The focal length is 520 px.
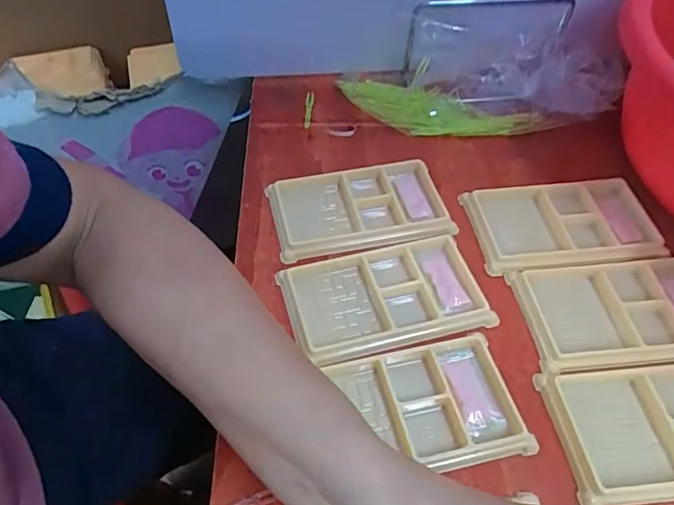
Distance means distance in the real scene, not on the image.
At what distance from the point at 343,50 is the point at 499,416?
612 millimetres

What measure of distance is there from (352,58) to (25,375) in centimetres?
63.3

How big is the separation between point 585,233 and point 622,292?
56mm

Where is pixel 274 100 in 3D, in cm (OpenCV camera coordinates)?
(-6.2, -15.2, 51.6)

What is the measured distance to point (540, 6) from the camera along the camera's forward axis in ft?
1.563

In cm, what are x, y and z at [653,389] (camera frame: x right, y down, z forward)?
(19.3, 8.4, 33.3)

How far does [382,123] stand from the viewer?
19.12 inches

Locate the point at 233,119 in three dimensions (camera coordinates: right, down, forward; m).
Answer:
(-0.108, -0.138, 0.535)

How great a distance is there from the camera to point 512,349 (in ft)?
1.176

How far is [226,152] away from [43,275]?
34.2 cm

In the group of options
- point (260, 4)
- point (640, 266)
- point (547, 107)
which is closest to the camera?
point (640, 266)

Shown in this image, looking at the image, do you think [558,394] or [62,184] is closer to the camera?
[62,184]

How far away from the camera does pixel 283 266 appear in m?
0.387

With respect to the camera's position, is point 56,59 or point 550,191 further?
point 56,59

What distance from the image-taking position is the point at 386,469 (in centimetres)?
21.2

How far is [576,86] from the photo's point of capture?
1.586 feet

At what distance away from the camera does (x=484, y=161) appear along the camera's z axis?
453 mm

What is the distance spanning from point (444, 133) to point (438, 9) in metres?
0.116

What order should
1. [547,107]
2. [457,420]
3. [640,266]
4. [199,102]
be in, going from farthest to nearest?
[199,102] > [547,107] > [640,266] > [457,420]

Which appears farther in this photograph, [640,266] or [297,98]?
[297,98]

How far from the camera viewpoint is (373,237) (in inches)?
15.71

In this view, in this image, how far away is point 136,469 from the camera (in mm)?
420

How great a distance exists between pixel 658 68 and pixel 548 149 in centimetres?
9.6
